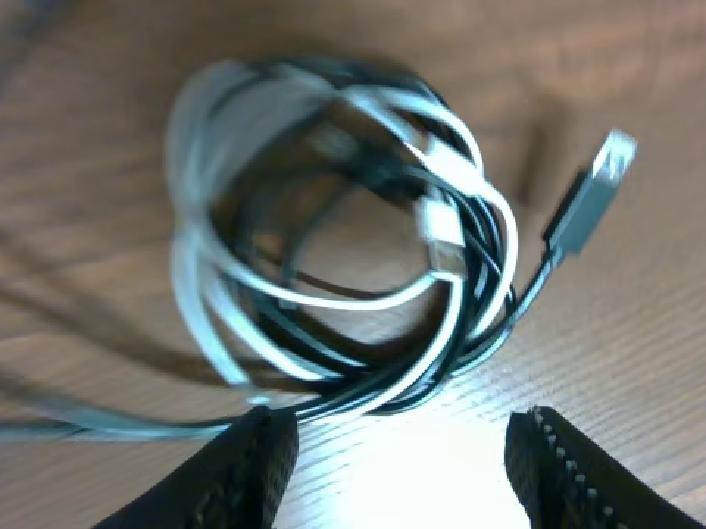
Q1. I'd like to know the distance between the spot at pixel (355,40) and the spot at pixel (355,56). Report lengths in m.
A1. 0.006

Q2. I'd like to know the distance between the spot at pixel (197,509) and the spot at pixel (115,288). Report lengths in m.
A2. 0.139

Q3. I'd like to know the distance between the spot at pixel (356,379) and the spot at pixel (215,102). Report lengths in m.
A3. 0.118

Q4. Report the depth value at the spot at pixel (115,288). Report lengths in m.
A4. 0.185

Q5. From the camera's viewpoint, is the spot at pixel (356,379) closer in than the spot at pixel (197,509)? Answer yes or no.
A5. no

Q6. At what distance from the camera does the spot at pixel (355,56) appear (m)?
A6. 0.184

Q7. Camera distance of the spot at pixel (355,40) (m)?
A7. 0.184

